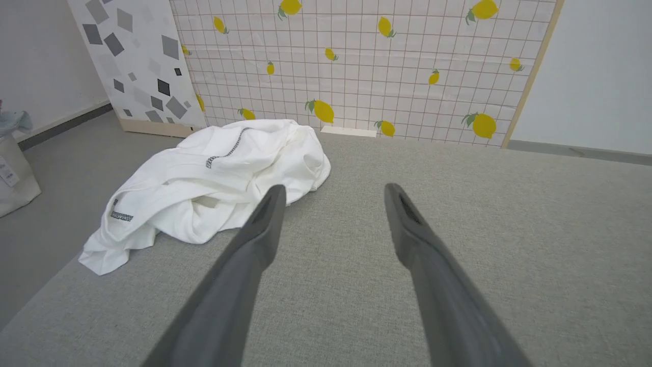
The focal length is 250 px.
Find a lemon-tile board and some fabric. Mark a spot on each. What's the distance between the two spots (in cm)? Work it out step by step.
Lemon-tile board: at (408, 69), depth ≈ 83.0 cm
Fabric: at (540, 217), depth ≈ 28.1 cm
Difference in the image plane ≈ 40.3 cm
Depth difference = 83.0 - 28.1 = 54.9 cm
Total distance = √(difference in the image plane² + depth difference²) = √(40.3² + 54.9²) = 68.1 cm
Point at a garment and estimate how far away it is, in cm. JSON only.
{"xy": [191, 195], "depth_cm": 27.1}
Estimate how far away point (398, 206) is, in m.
0.092
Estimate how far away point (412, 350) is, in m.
0.183
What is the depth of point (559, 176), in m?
0.354
